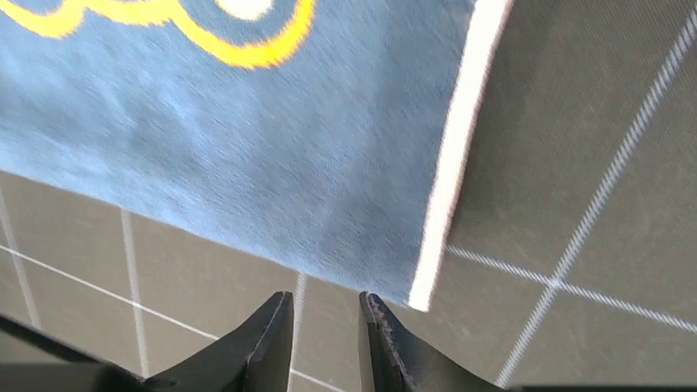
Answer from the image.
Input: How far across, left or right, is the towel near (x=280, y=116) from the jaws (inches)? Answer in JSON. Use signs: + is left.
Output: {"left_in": 0.6}
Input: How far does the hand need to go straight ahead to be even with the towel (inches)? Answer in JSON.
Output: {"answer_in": 2.3}
